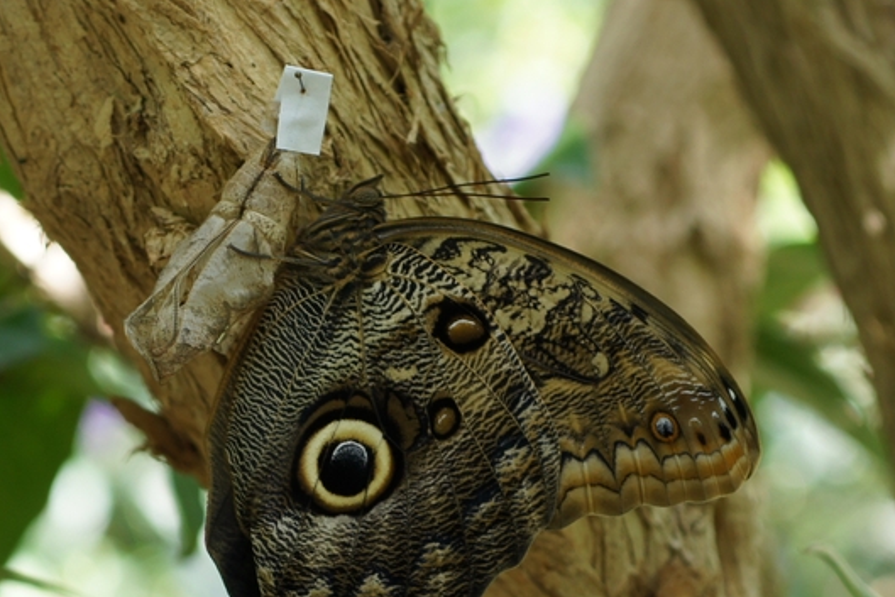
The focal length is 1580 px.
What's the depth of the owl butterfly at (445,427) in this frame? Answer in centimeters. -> 25.0
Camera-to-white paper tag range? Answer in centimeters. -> 24.1
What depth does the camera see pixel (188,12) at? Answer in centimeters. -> 23.9
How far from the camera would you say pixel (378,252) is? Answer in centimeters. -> 24.8
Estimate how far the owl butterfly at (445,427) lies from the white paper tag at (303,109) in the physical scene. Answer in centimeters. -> 5.4
